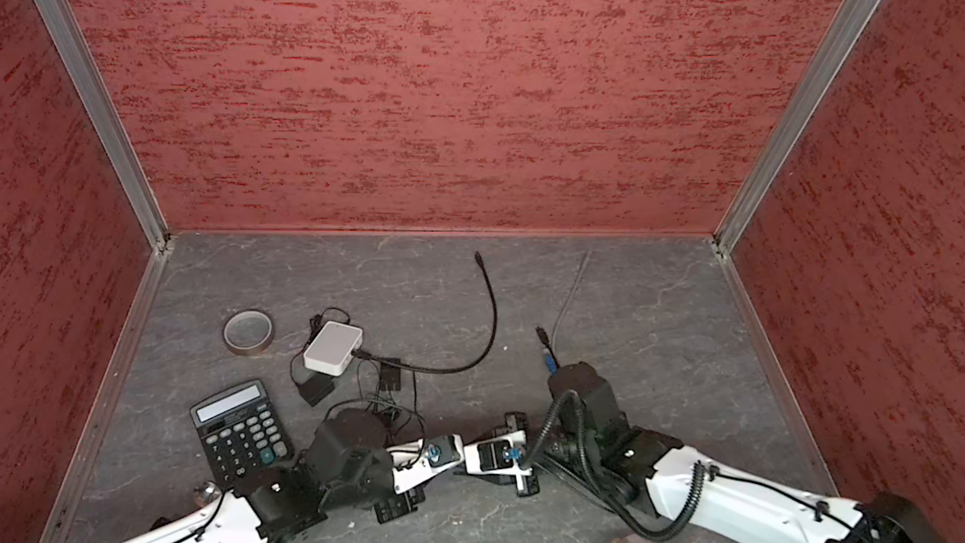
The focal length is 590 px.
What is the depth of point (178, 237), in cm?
124.8
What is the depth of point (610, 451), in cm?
67.0
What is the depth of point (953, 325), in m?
0.751
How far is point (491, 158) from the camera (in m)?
1.129
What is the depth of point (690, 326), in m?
1.105
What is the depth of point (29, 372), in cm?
85.9
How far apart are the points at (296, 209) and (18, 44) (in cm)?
53.1
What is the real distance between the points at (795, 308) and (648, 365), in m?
0.290
